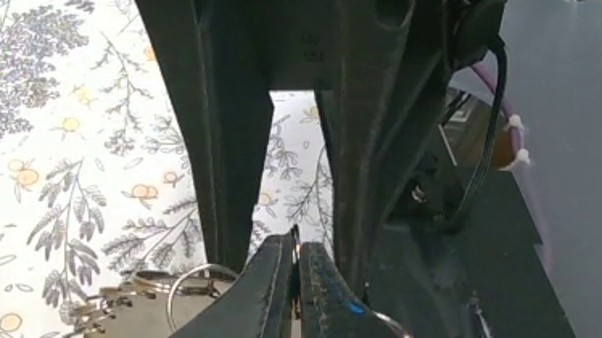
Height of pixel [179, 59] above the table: 0.167 m.
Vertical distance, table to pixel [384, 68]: 0.186 m.
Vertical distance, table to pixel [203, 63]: 0.169 m.
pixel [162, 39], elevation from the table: 0.170 m.
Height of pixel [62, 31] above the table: 0.000 m.
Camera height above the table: 0.269 m.
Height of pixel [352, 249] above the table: 0.145 m.
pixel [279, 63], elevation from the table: 0.149 m.
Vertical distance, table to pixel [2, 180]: 0.000 m.
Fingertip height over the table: 0.153 m.
